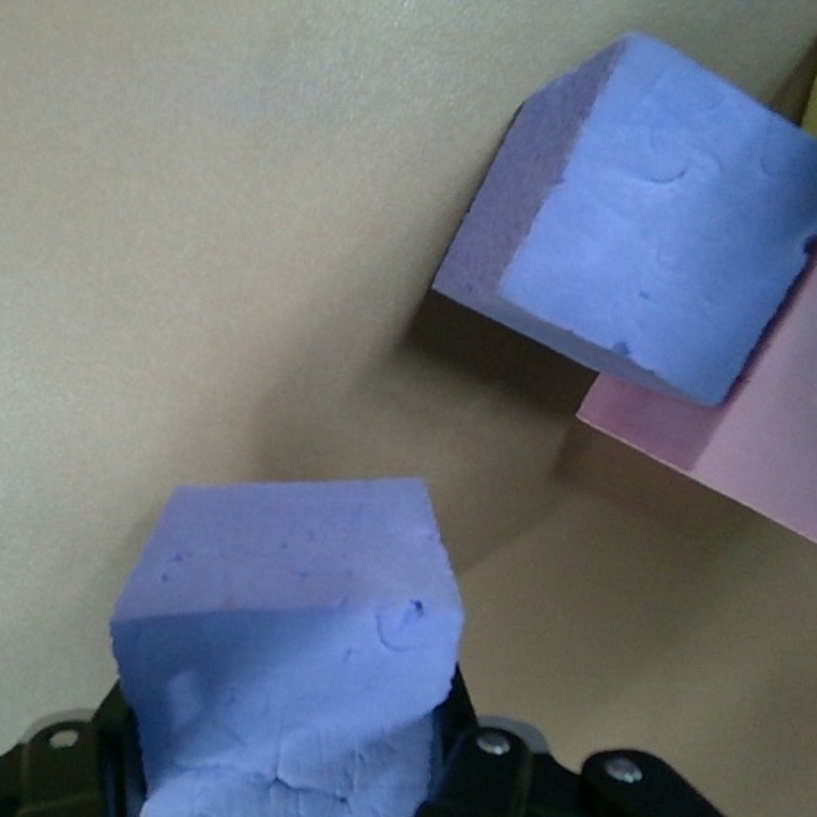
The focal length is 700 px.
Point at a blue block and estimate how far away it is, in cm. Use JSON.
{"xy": [649, 206], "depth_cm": 14.5}
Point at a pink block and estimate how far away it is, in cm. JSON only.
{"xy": [805, 446], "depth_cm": 16.1}
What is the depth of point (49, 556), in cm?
20.6
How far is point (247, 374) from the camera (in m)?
0.200
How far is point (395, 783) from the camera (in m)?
0.130
